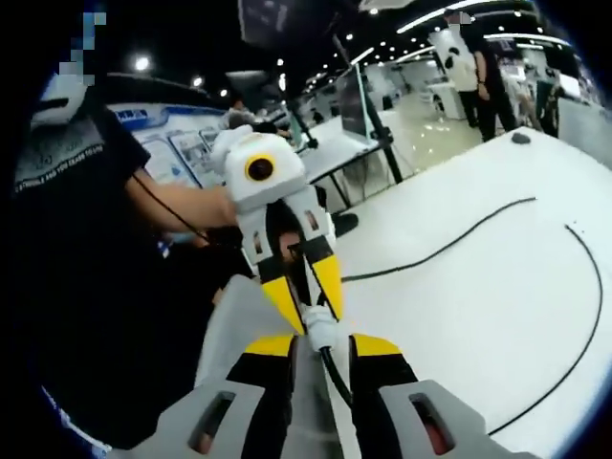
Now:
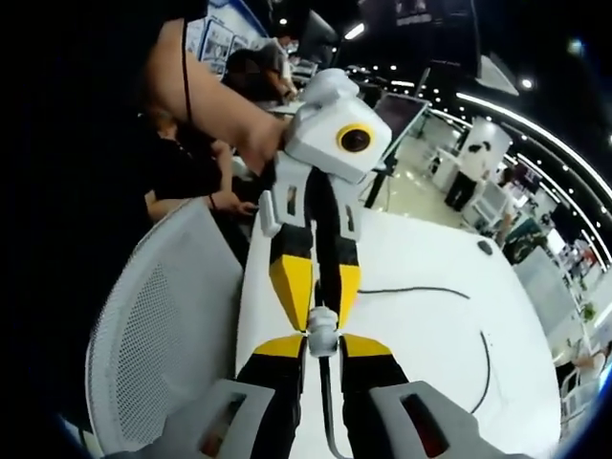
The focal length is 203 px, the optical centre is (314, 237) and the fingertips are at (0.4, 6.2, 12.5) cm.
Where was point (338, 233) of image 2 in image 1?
[304, 240]
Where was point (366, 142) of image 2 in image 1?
[268, 164]
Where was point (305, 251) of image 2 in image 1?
[278, 272]
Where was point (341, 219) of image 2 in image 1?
[304, 226]
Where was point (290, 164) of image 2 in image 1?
[247, 218]
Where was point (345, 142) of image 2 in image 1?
[257, 177]
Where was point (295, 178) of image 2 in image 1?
[255, 224]
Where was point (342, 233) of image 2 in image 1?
[308, 237]
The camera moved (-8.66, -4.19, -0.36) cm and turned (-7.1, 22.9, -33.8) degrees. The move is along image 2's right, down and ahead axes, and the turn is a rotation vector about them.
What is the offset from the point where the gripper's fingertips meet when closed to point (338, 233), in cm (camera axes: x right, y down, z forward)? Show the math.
In image 1: (304, 240)
Lens distortion: small
Corrected for the turn = (304, 240) rotated by (7.1, -22.9, 33.8) degrees = (229, 183)
Parallax in x = 229 - 338 = -109 px
Pixels from centre = 229 - 314 = -85 px
Depth = (focal length × move right - pixels from centre × move ahead) / parallax = (203 × (-8.66) - (-85) × (-0.36)) / (-109) = (-1757.98 - 30.6) / (-109) = -1788.58 / (-109) = 16.4 cm
Right of the camera = (x - centre x) × depth / focal length = (338 - 314) × 16.4 / 203 = 1.9 cm
Down from the camera = (y - centre y) × depth / focal length = (233 - 237) × 16.4 / 203 = -0.3 cm
Offset = (right, down, depth) - fingertips = (1.9, -0.3, 16.4) - (0.4, 6.2, 12.5) = (1.5, -6.5, 3.9) cm
If I closed now, would that point be between the fingertips? no
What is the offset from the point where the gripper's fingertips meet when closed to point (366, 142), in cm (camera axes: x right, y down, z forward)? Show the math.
In image 1: (268, 164)
Lens distortion: small
Corrected for the turn = (268, 164) rotated by (7.1, -22.9, 33.8) degrees = (240, 79)
Parallax in x = 240 - 366 = -126 px
Pixels from centre = 240 - 314 = -74 px
Depth = (focal length × move right - pixels from centre × move ahead) / parallax = (203 × (-8.66) - (-74) × (-0.36)) / (-126) = (-1757.98 - 26.64) / (-126) = -1784.62 / (-126) = 14.2 cm
Right of the camera ≈ 4.0 cm
Down from the camera ≈ -7.5 cm
Offset = (right, down, depth) - fingertips = (4.0, -7.5, 14.2) - (0.4, 6.2, 12.5) = (3.6, -13.7, 1.7) cm
If I closed now, would that point be between the fingertips? no
